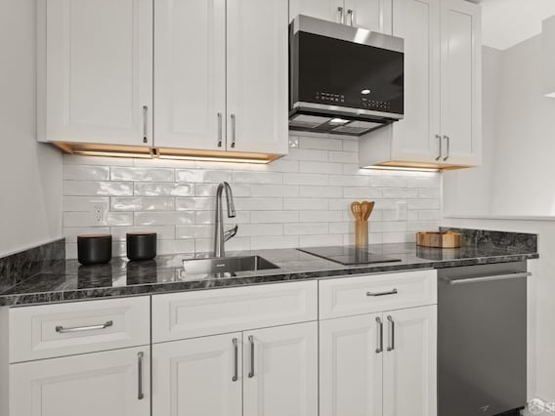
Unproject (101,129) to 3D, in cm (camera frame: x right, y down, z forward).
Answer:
(-76, -34, 145)

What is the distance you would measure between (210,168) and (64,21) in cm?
92

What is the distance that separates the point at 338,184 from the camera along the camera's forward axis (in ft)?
7.33

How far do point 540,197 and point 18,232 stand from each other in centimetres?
340

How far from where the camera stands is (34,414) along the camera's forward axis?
108 cm

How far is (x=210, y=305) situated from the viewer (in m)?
1.28

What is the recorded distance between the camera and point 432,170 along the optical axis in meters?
2.49

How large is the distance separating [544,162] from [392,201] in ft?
4.52

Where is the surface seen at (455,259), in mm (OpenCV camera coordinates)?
(916, 263, 1694)

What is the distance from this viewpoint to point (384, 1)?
1.94 m

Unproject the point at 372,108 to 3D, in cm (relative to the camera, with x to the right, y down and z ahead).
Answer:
(52, -54, 182)

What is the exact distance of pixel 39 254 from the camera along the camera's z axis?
136 centimetres

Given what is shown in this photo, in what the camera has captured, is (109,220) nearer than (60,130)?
No

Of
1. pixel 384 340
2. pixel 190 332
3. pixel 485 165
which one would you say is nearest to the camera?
pixel 190 332

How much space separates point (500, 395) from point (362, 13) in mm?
2258

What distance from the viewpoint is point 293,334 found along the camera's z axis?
55.0 inches

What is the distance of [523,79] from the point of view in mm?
2754

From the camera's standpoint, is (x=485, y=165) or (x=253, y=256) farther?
(x=485, y=165)

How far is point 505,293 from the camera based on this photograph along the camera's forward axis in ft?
5.95

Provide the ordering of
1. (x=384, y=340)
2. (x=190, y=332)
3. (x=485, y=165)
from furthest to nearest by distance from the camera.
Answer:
(x=485, y=165) > (x=384, y=340) > (x=190, y=332)

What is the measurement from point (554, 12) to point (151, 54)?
9.09 feet

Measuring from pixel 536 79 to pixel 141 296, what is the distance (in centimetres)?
326
